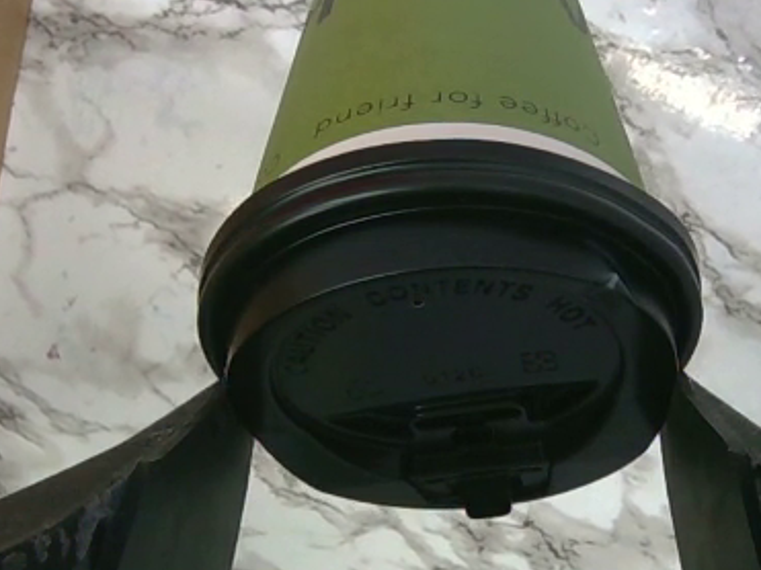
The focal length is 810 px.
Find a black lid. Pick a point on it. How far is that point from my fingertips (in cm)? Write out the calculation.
Where the fingertips would meet: pixel (458, 400), depth ≈ 14.9 cm
Black lid: pixel (448, 324), depth ≈ 11.7 cm
Forward = object depth − fingertip depth = 11.7 − 14.9 = -3.2 cm
Right of the fingertips ≈ 0.0 cm
Down from the fingertips ≈ -1.5 cm
Total distance = √(forward² + right² + down²) = √((-3.2)² + 0.0² + (-1.5)²) = 3.5 cm
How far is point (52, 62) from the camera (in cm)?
37.5
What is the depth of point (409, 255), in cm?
10.9
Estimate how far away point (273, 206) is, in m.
0.114
